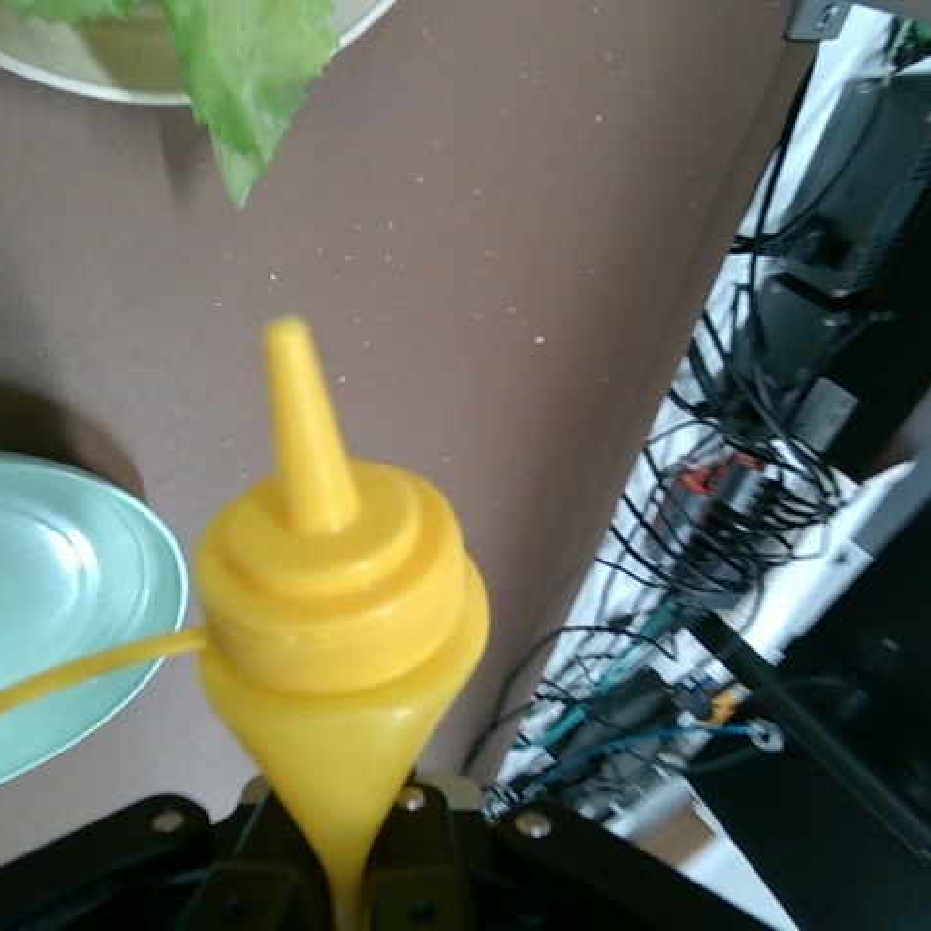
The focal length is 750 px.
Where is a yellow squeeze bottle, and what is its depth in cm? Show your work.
Location: (342, 596)
Endpoints: (199, 586), (471, 671)
Size in the image = √((471 - 199)² + (671 - 586)²) = 285 px
Physical size ≈ 3.9 cm
Distance = focal length × physical size / size in the image = 750 × 3.9 / 285 = 10.3 cm
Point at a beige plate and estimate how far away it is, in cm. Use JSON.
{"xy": [109, 59], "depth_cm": 20.4}
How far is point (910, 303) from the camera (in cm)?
47.1
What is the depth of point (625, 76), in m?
0.339
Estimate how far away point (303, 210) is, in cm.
29.0
